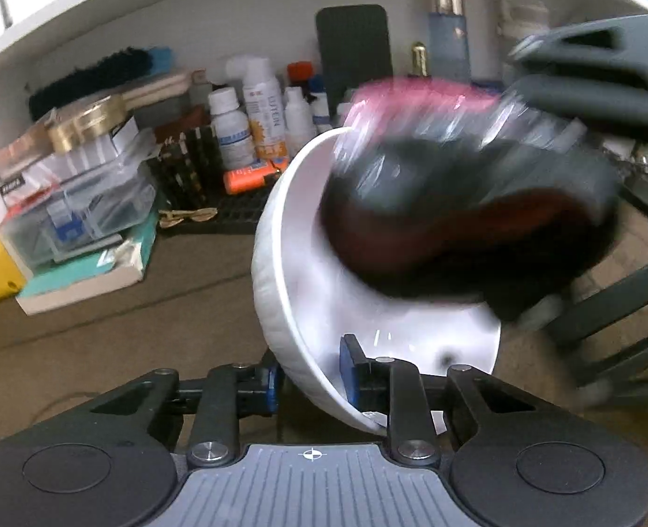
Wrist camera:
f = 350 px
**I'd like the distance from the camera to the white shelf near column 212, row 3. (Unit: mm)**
304 millimetres

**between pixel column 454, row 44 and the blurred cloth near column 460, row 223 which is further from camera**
pixel column 454, row 44

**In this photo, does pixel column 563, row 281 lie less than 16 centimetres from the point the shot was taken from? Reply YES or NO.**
YES

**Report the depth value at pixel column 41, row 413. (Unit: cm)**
16.0 centimetres

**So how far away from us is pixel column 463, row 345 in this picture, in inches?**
6.1 inches

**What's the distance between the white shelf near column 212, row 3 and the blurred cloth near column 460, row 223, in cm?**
40.2 centimetres

